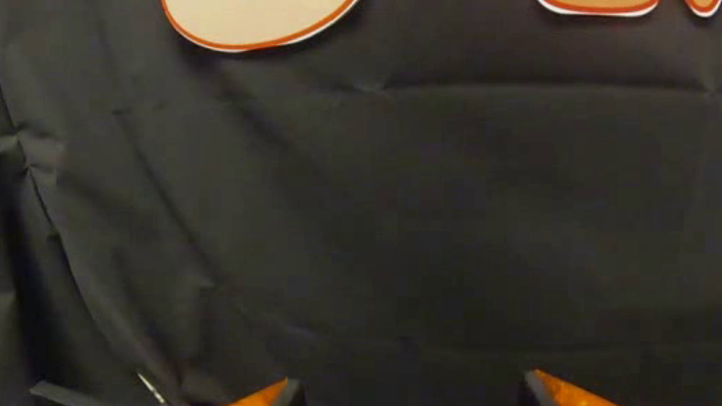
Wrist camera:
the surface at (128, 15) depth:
46.9cm.
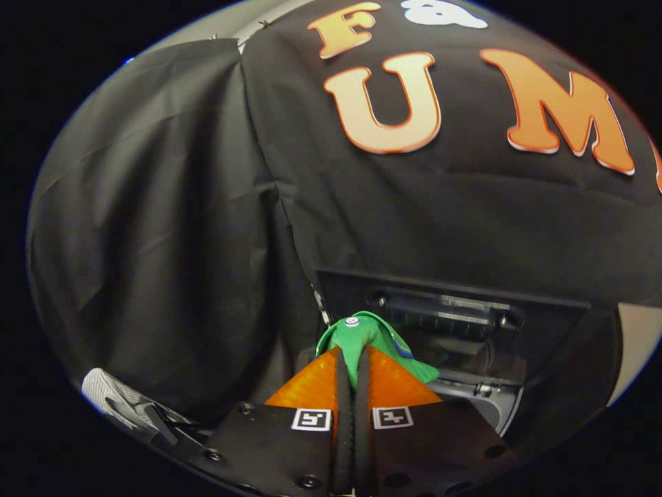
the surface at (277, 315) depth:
77.2cm.
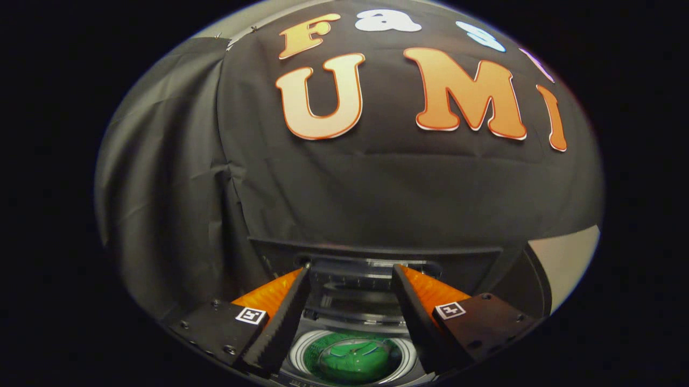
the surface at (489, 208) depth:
41.9cm.
